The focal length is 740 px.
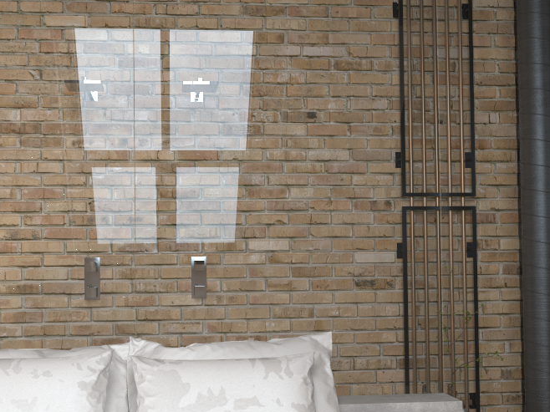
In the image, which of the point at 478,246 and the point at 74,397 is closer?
the point at 74,397

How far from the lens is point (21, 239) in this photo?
321 cm

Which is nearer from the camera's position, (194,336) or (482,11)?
(194,336)

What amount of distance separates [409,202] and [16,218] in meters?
1.79

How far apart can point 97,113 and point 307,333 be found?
1370 millimetres

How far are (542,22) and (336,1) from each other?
1.24 metres

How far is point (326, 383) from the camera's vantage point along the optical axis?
3.01m

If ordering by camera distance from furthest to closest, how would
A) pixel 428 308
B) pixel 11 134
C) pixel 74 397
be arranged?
pixel 428 308
pixel 11 134
pixel 74 397

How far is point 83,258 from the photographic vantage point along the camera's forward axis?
324 centimetres

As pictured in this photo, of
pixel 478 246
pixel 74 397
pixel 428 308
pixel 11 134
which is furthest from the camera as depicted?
pixel 478 246

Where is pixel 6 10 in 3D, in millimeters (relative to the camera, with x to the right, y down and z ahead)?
(-1195, -870, 3280)

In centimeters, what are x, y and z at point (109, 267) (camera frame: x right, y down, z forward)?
(-74, 27, 325)

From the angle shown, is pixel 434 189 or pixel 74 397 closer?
pixel 74 397

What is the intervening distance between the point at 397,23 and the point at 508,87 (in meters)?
1.48

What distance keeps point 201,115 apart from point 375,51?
0.86 m

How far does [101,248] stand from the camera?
3.26 meters

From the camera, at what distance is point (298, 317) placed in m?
3.36

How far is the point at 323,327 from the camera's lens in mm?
3376

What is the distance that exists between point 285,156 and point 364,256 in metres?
0.58

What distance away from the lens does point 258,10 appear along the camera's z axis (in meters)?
3.45

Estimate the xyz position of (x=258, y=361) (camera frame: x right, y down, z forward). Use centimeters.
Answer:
(-6, 60, 284)

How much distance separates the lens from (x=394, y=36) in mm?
3534

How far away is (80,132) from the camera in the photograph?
3.29 m
